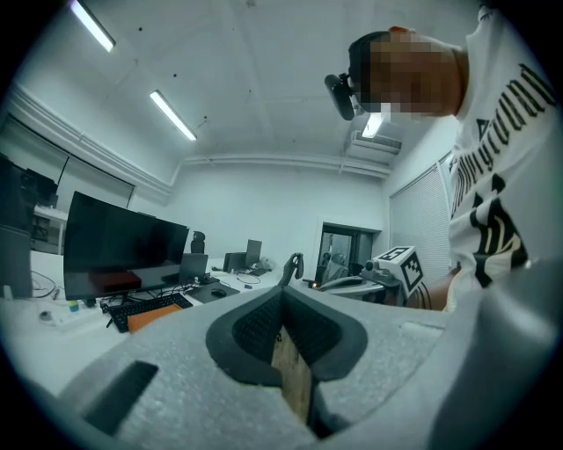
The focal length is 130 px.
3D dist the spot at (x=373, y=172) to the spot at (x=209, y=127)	363.2 centimetres
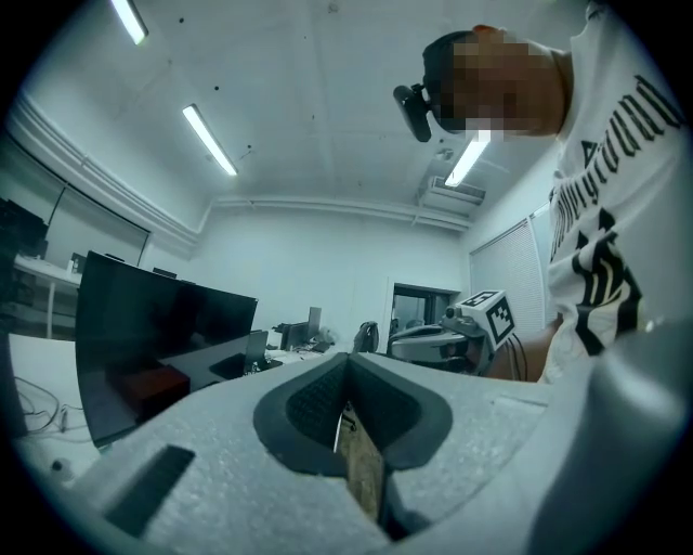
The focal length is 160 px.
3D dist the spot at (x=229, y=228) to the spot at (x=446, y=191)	409.6 centimetres
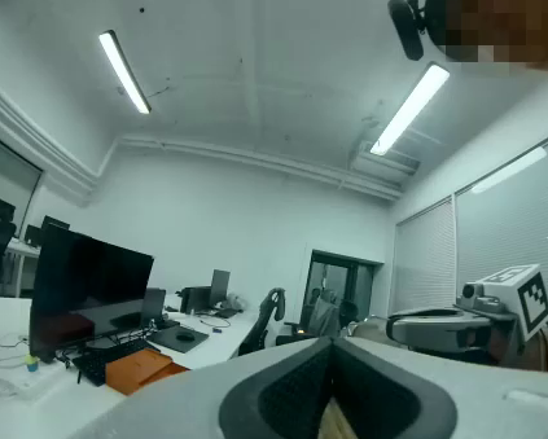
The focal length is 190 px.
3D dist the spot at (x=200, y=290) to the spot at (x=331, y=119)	275.4 centimetres
